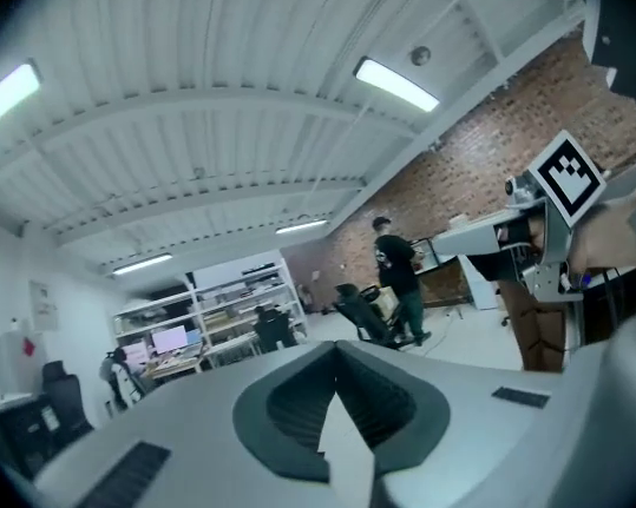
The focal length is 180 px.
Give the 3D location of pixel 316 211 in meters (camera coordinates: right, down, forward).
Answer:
(-0.053, -1.475, 6.071)

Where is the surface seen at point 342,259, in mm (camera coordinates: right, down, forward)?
(1002, 242, 7137)

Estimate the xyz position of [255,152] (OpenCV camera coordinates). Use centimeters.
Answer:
(-108.4, -170.2, 272.5)

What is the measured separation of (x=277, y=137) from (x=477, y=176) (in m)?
3.464

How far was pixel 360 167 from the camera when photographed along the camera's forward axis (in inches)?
161.04

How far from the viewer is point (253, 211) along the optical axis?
468.7 centimetres

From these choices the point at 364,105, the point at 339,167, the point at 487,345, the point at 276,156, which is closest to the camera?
the point at 487,345

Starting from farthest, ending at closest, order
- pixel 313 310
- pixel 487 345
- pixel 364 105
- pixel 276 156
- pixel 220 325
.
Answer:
pixel 313 310 → pixel 220 325 → pixel 276 156 → pixel 364 105 → pixel 487 345

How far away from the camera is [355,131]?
9.211 feet

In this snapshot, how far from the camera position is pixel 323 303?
778.5cm

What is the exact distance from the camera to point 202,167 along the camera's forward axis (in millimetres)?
2628

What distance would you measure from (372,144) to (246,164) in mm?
2541

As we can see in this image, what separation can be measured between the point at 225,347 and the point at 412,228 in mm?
5842

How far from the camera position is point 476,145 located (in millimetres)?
2061

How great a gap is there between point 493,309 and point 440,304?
1.309 metres

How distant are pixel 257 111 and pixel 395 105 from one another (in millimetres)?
2270

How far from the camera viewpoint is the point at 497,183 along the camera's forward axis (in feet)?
6.456

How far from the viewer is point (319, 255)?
24.279ft

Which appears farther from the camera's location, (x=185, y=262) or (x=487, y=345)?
(x=185, y=262)

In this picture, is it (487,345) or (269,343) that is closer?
(487,345)

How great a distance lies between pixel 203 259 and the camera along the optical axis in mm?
5591

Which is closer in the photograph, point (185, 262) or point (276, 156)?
point (276, 156)

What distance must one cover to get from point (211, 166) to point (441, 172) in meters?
4.257
